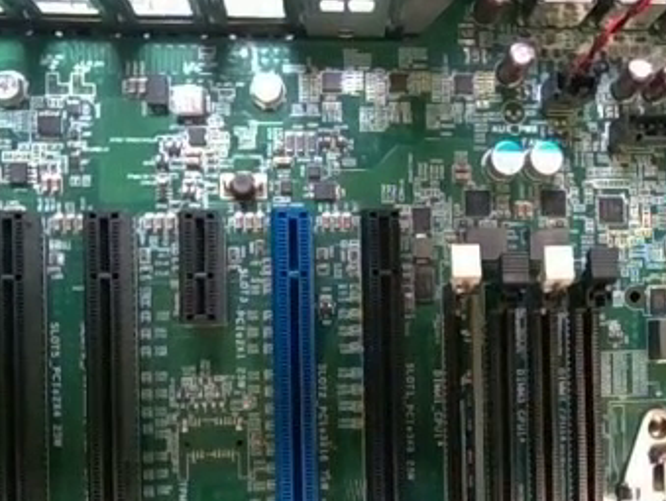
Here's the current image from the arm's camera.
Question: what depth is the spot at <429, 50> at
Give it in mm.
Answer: roughly 191 millimetres

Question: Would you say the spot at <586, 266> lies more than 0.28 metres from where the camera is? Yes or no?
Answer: no

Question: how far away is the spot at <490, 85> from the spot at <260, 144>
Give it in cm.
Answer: roughly 5.7 centimetres

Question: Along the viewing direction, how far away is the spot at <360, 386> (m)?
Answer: roughly 0.181 metres

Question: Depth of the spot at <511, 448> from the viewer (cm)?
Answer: roughly 17.7 centimetres

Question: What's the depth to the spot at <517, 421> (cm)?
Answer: roughly 17.8 centimetres

